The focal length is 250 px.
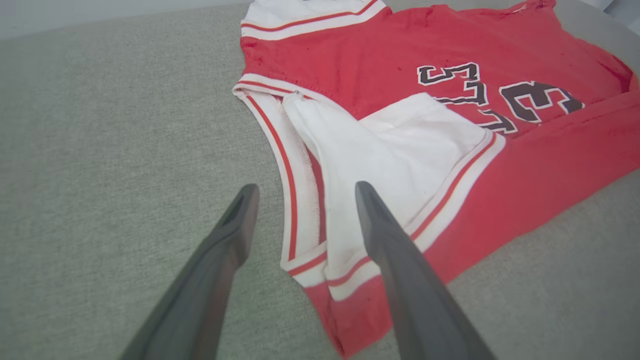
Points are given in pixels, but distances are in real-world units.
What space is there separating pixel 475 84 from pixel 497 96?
23mm

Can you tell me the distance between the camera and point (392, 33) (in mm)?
263

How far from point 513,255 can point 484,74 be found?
17.4 centimetres

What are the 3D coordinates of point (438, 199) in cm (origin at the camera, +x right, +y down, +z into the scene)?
(7.4, 1.9, 15.3)

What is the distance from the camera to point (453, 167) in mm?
162

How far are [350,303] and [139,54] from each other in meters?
0.279

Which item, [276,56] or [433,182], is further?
[276,56]

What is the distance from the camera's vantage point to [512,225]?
161 millimetres

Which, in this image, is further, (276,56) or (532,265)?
(276,56)

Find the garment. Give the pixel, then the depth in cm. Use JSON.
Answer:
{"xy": [399, 50], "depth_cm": 24.8}

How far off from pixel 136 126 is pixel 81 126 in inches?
1.70

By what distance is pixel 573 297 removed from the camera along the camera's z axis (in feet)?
0.500

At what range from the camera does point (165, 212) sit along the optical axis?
0.493 ft

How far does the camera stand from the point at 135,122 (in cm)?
18.2

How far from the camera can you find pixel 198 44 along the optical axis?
0.240 metres

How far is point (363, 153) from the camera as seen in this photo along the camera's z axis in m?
0.158

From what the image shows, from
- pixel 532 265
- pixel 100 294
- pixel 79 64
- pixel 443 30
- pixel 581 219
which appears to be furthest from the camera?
pixel 443 30

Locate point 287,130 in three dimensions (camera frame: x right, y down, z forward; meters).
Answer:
(-0.024, -0.029, 0.186)
